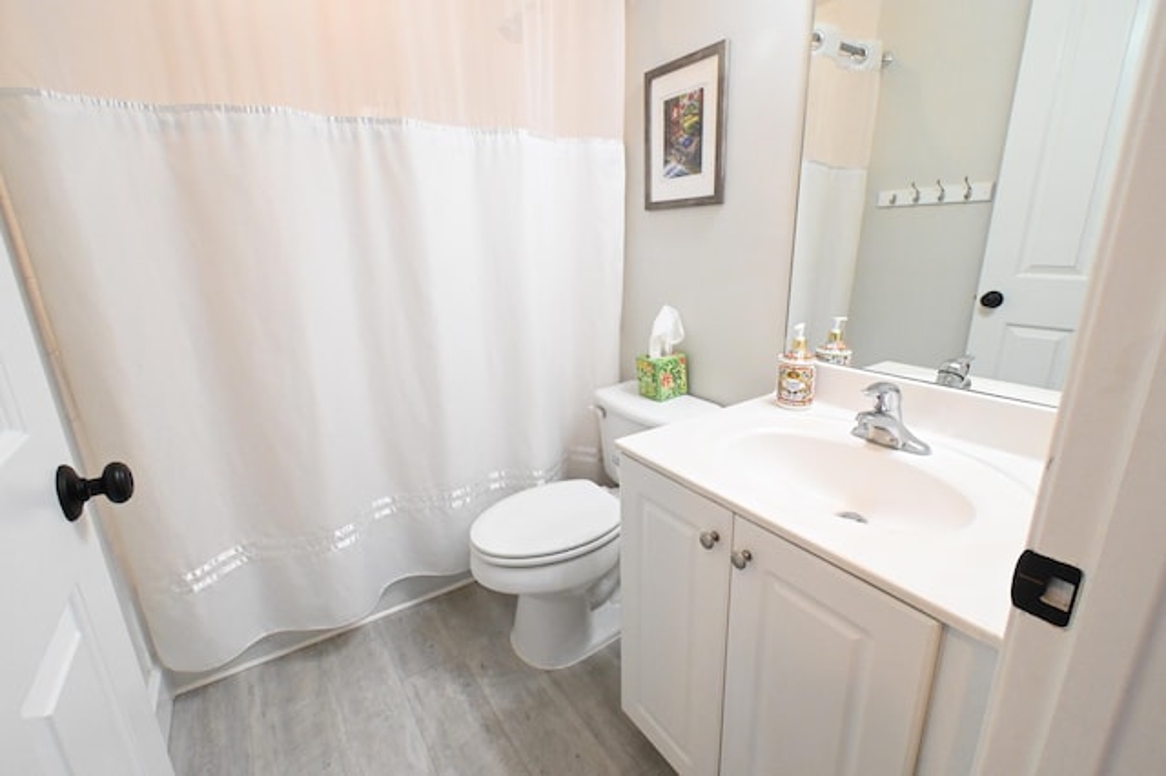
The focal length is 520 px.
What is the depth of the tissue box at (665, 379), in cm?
162.5
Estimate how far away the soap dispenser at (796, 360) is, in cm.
121.8
